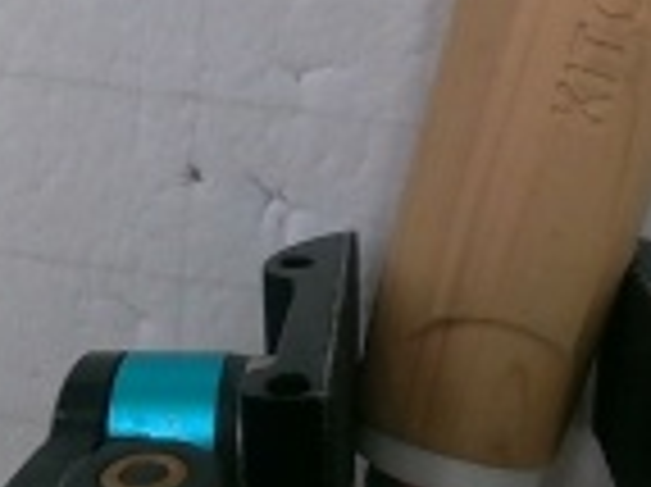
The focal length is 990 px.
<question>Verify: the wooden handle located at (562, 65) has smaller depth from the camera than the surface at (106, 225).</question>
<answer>yep</answer>
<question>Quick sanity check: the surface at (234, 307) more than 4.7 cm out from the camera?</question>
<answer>yep</answer>
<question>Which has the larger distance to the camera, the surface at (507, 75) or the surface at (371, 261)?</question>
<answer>the surface at (371, 261)</answer>
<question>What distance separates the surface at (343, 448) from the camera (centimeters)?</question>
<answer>~7.9 cm</answer>
